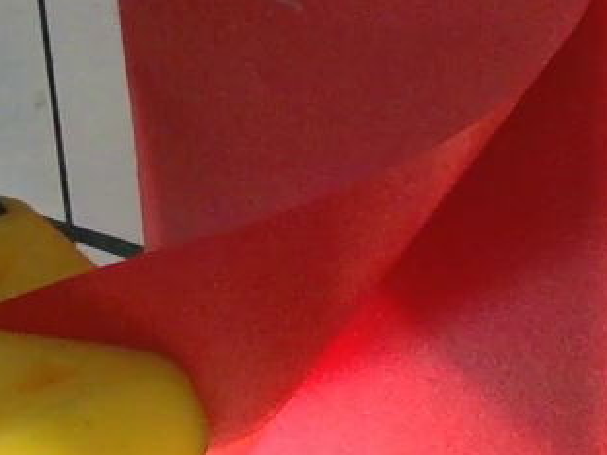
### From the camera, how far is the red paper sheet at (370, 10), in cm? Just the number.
9.5

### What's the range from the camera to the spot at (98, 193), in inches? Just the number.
6.6

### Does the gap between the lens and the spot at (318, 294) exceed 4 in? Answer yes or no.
no

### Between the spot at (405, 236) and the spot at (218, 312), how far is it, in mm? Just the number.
23

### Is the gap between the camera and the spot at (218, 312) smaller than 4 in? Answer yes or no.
yes

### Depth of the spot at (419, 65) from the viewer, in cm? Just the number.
9.1

